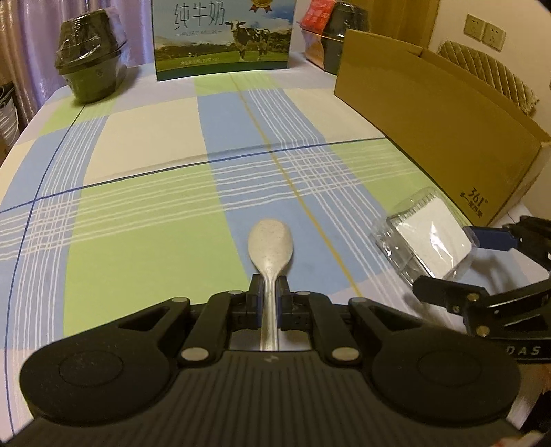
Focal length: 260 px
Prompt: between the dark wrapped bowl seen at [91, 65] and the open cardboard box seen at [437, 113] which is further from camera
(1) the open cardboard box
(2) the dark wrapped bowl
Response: 2

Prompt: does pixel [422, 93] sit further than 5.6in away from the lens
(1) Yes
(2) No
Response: 1

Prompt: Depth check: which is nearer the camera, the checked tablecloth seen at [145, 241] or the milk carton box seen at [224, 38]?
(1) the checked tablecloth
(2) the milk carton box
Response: 1

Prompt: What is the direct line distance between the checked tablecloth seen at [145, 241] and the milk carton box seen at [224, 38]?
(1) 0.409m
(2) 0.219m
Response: 1

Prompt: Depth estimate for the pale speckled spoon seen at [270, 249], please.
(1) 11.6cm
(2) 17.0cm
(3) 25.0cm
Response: 2

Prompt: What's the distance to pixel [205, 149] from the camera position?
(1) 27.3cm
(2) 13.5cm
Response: 1

